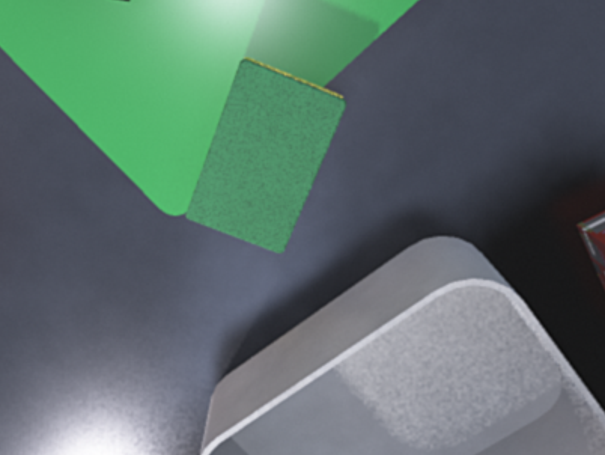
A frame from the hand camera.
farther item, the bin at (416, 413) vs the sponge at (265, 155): the bin
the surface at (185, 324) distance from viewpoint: 44.5 cm
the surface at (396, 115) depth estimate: 40.6 cm
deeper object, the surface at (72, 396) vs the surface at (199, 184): the surface at (72, 396)
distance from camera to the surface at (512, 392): 46.5 cm
